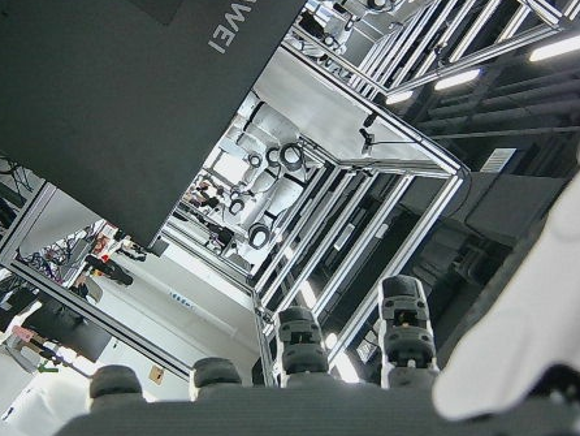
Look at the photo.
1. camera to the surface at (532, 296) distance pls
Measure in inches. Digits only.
3.6
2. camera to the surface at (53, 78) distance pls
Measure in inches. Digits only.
23.3
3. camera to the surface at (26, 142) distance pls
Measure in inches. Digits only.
24.1
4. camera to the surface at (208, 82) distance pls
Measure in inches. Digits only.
23.0
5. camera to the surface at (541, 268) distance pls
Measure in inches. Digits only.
3.6
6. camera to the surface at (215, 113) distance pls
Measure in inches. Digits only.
23.3
